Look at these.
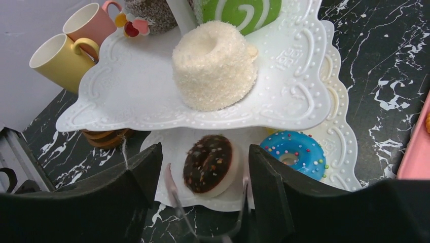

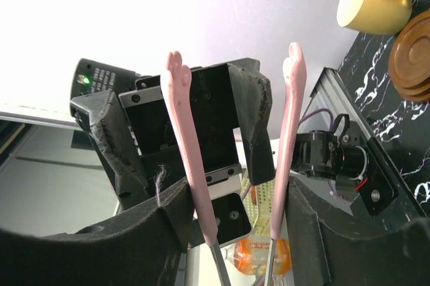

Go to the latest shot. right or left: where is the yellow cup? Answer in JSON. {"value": "right"}
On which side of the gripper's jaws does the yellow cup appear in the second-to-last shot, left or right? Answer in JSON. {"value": "left"}
